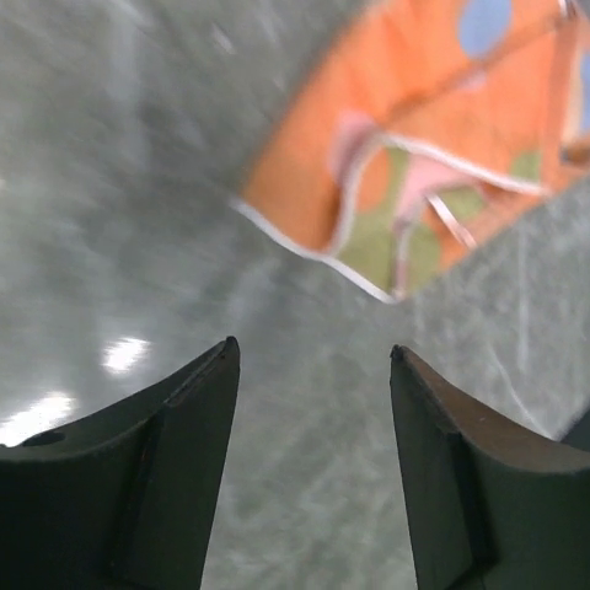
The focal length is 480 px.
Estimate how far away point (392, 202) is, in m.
0.269
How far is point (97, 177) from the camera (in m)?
0.212
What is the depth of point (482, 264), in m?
0.347
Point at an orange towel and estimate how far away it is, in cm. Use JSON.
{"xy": [450, 113], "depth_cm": 26.8}
